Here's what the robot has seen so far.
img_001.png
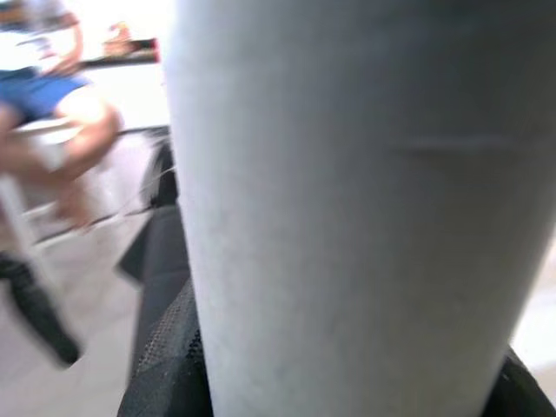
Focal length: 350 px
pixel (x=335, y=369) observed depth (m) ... 0.060
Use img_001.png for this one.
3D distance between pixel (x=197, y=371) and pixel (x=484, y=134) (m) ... 0.060
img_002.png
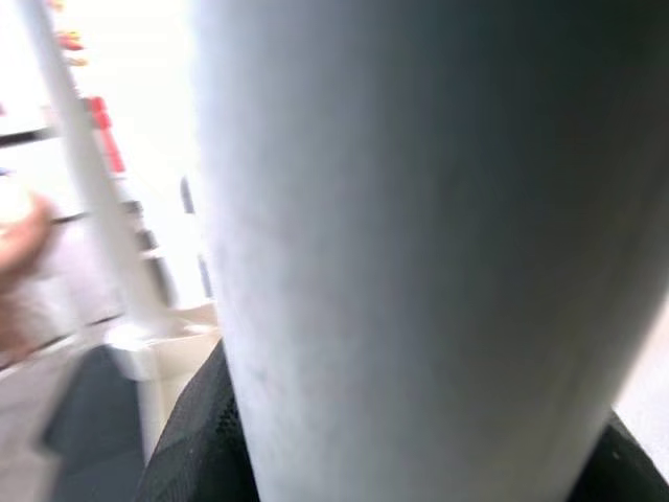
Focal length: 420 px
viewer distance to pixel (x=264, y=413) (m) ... 0.067
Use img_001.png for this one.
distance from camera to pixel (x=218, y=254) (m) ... 0.060
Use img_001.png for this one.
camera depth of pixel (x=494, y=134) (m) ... 0.050
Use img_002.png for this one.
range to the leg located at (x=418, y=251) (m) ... 0.056
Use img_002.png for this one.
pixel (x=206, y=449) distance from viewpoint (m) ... 0.061
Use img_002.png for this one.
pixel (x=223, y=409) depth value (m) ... 0.065
